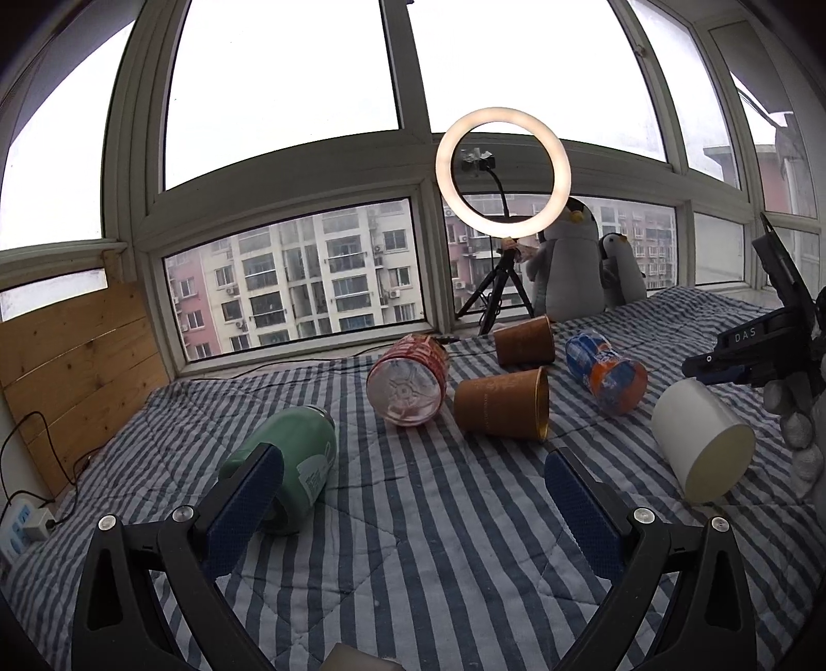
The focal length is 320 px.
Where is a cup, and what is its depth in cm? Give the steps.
Position in the image: (509, 406)
Opposite edges: (501, 374), (501, 436)
Span in the image = 436 - 374 = 62 px
True span ~ 5.6 cm
Distance = focal length * true span / span in the image = 320 * 5.6 / 62 = 28.9 cm
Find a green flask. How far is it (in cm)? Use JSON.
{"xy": [302, 432], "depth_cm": 24.0}
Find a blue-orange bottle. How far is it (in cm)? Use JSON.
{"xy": [618, 381], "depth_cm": 27.3}
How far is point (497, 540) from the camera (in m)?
0.181
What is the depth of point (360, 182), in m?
0.560
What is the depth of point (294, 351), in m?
0.656
